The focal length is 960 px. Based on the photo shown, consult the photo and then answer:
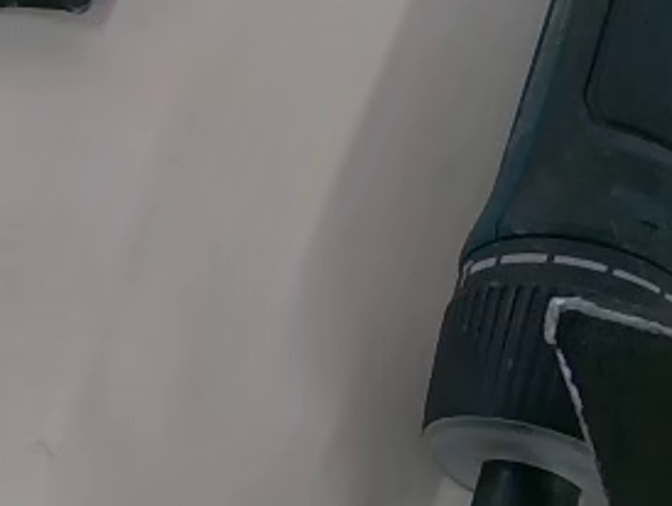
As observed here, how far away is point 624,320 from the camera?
97 mm

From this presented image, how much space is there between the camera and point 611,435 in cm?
9.9

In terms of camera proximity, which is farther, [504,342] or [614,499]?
[504,342]

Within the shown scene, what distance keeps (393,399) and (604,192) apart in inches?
1.81

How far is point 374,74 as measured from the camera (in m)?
0.189

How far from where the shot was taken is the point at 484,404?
0.445ft

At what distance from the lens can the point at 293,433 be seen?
0.508ft

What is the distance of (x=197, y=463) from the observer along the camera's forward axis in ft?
0.490

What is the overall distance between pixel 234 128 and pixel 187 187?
0.051 ft

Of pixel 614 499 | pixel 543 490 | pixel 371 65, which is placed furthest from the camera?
pixel 371 65

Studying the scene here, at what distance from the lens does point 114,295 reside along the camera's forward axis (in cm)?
15.7

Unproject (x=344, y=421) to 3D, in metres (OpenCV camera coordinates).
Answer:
(0.001, 0.027, 0.158)

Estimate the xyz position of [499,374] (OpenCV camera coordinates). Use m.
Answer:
(0.022, 0.016, 0.137)

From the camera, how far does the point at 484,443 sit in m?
0.138

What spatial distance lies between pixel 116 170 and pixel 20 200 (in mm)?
18

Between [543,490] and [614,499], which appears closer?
[614,499]

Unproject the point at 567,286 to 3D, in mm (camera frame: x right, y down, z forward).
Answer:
(32, 4, 142)

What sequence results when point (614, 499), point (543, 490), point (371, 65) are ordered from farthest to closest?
point (371, 65) > point (543, 490) > point (614, 499)

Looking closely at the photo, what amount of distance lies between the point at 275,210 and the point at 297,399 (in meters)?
0.034

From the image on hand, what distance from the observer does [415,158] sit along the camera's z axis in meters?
0.183

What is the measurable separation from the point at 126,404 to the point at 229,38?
0.075 metres

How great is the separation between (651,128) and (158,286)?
83 millimetres
